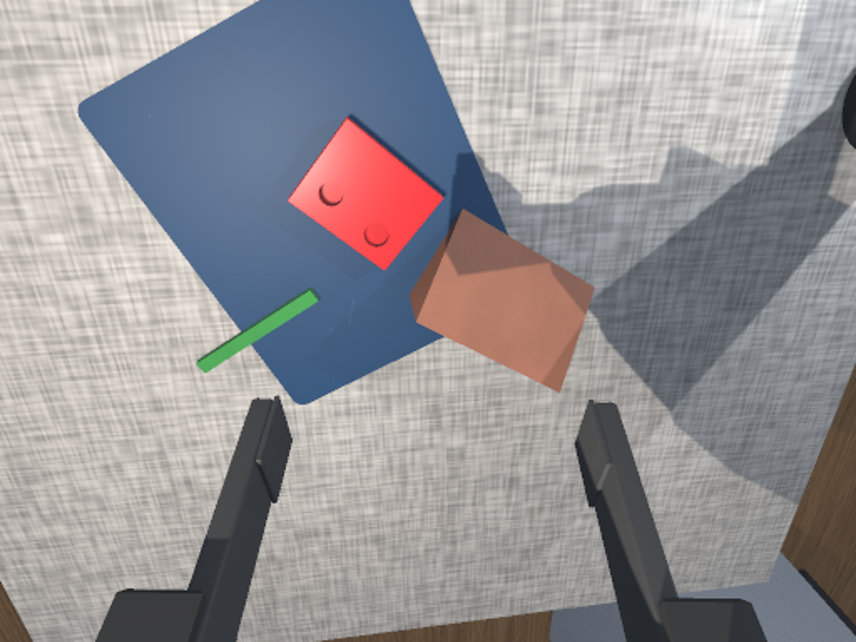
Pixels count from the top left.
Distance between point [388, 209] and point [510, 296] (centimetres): 11.5
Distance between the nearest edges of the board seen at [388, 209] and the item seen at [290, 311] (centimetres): 4.8
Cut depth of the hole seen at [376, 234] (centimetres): 0.7
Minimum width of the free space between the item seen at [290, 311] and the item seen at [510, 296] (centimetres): 7.1
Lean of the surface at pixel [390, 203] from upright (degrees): 90
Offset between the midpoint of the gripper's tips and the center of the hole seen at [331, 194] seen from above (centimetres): 3.6
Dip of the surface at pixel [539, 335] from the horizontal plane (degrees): 32
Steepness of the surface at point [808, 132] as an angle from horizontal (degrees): 0
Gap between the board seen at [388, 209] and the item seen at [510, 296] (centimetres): 2.0
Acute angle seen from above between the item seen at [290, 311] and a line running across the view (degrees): 32
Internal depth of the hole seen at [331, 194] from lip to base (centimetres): 1.0
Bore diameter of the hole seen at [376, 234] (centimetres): 1.8
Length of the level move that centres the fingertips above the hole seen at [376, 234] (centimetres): 2.5
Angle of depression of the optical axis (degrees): 63
